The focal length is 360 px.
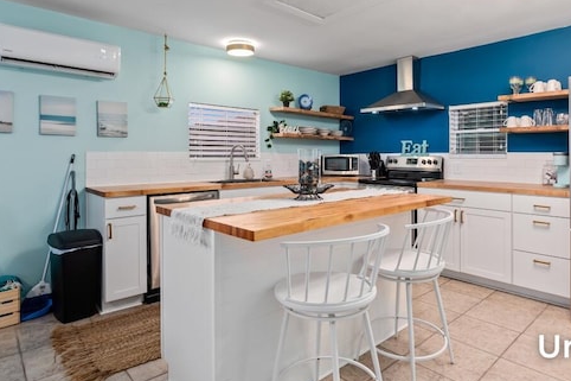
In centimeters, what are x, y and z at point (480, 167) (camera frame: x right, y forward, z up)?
(223, 396, 26)

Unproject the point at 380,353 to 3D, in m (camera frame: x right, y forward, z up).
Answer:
(0.57, 2.18, -0.96)

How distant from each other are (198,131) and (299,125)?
1541 mm

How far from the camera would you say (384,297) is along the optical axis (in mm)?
2446

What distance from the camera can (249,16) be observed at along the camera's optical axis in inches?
124

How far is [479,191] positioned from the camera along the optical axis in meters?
3.30

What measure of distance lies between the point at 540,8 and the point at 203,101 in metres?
3.40

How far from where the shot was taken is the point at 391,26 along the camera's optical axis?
3326 mm

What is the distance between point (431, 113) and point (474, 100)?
0.56m

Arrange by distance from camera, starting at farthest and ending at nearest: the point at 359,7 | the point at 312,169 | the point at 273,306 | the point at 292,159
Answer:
1. the point at 292,159
2. the point at 359,7
3. the point at 312,169
4. the point at 273,306

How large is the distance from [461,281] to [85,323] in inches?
130

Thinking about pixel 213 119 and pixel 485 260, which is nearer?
pixel 485 260

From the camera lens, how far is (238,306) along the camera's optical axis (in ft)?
5.59

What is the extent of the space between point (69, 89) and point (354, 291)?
3087mm

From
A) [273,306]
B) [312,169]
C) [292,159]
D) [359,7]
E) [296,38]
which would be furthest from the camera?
[292,159]

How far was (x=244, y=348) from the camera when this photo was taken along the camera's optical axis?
1.75 meters

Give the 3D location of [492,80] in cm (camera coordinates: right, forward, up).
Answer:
(230, 378, 122)

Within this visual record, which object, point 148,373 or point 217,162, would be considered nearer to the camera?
point 148,373

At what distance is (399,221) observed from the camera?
2.43 metres

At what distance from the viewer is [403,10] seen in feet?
9.54

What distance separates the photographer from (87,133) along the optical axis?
3446 millimetres

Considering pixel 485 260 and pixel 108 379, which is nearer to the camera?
pixel 108 379

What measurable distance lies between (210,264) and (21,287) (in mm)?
2410
